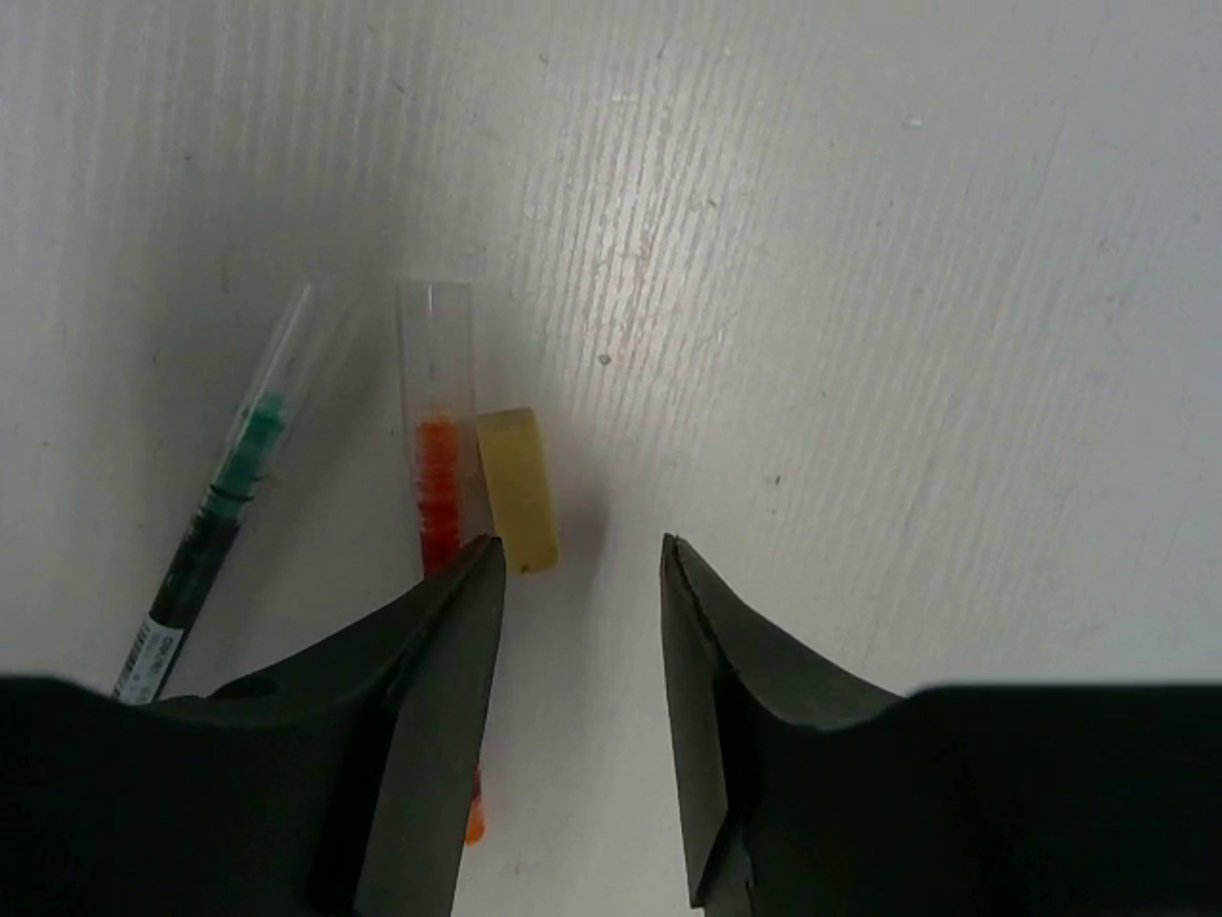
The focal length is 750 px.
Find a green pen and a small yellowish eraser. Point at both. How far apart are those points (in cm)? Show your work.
Green pen: pixel (312, 319), depth: about 16.0 cm
Small yellowish eraser: pixel (510, 444), depth: about 15.5 cm
Difference across the image: about 5.1 cm
Depth difference = 16.0 - 15.5 = 0.5 cm
Distance = sqrt(difference across the image^2 + depth difference^2) = sqrt(5.1^2 + 0.5^2) = 5.1 cm
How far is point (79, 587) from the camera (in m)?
0.166
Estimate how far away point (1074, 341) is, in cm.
19.5
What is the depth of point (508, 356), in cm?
17.0
